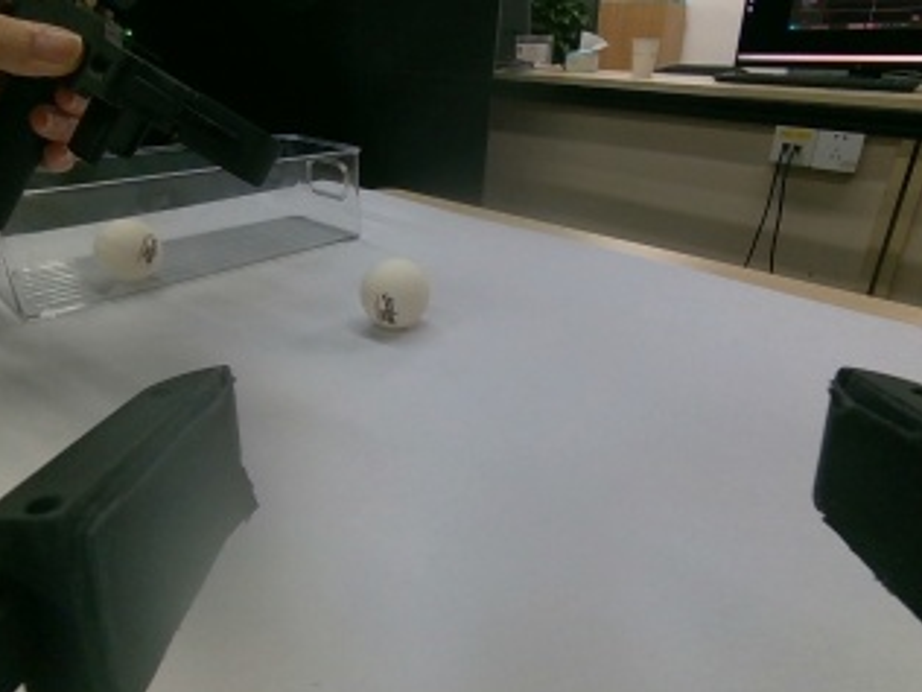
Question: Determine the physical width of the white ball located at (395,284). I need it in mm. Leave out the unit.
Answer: 35

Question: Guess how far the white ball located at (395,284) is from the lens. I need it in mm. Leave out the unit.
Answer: 347

